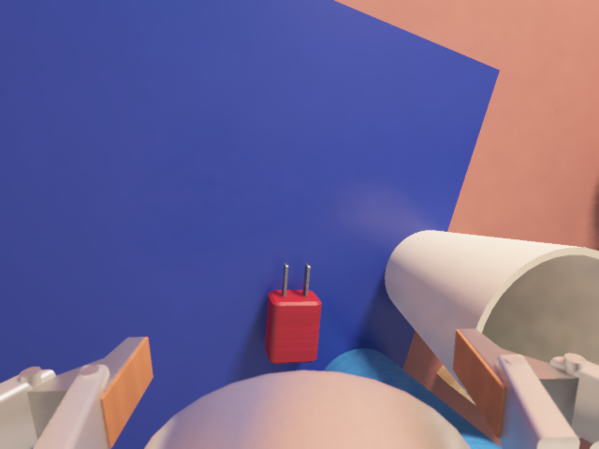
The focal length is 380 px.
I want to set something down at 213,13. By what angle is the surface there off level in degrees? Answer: About 0 deg.
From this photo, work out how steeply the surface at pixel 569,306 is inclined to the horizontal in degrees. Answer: About 83 deg.
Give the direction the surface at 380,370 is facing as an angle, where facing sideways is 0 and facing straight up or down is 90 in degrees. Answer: About 7 deg.
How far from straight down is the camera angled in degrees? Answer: About 16 deg.
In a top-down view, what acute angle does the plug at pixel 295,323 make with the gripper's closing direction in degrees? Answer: About 84 deg.
